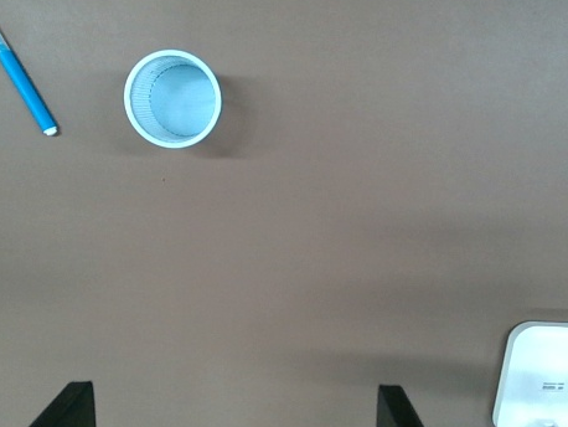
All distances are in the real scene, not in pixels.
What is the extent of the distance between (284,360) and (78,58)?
0.440 meters

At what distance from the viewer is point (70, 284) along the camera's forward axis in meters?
0.585

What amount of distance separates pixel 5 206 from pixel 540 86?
64.4 cm

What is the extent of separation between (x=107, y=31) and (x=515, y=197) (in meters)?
0.515

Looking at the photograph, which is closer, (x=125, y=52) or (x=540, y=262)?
(x=125, y=52)

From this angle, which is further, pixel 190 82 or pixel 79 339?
pixel 79 339

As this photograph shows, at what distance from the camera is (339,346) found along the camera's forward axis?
62.2 centimetres

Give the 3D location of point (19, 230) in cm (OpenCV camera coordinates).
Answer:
(-31.9, 2.0, 56.7)

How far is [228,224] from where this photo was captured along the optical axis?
57.9 centimetres

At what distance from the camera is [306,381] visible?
631 millimetres

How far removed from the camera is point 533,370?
0.623m

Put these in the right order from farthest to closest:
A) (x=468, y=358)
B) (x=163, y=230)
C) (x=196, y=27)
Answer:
(x=468, y=358) → (x=163, y=230) → (x=196, y=27)

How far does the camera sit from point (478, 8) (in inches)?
21.28

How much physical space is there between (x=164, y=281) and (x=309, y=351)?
0.681 feet

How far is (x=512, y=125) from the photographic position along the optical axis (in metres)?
0.572

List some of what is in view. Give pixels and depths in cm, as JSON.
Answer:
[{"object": "white box", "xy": [548, 380], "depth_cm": 62.7}, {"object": "blue marker", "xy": [21, 80], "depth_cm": 52.3}, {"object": "upright pale blue cup", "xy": [173, 97], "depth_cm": 53.7}]

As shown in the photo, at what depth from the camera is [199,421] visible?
0.636m

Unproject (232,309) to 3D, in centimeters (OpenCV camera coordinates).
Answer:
(-6.5, 12.2, 60.3)
